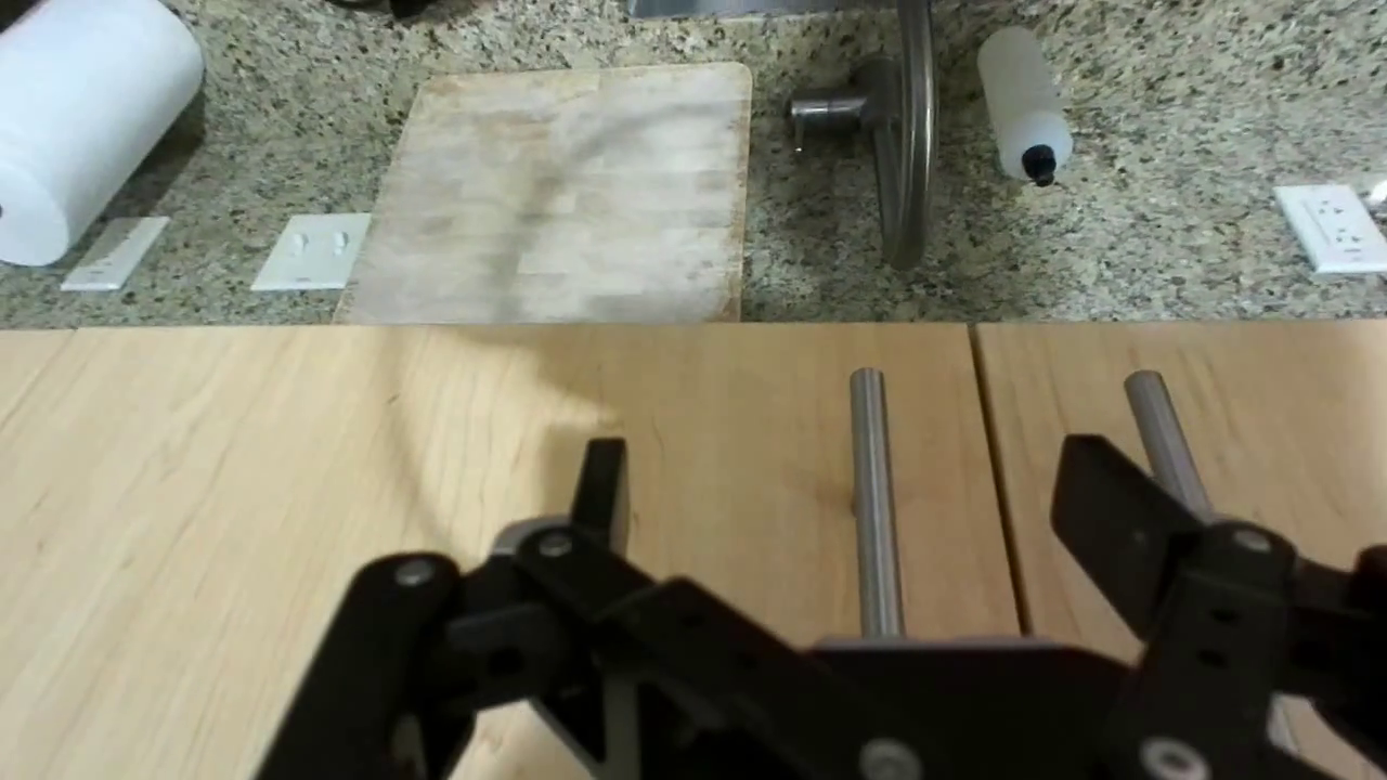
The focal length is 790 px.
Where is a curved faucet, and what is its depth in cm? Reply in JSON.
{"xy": [915, 141], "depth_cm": 54.4}
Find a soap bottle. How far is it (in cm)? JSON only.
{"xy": [1022, 102], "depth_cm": 74.5}
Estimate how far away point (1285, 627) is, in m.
0.09
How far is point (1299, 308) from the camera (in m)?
0.68
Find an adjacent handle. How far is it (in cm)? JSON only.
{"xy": [1168, 443], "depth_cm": 24.6}
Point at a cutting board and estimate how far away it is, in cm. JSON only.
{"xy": [562, 196], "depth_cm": 79.0}
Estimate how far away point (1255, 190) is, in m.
0.78
